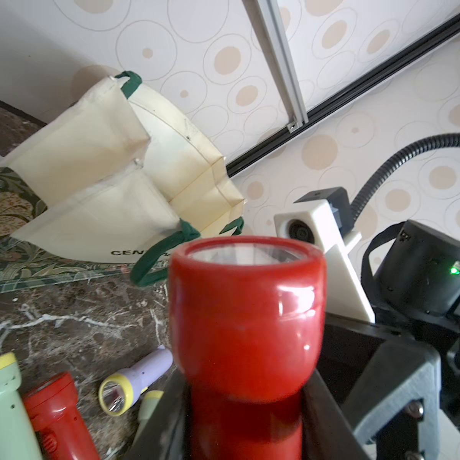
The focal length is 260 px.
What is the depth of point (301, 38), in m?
0.55
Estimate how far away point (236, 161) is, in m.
0.84
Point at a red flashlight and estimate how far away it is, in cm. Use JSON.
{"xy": [246, 285], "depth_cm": 5.6}
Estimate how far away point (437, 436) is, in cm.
11.9
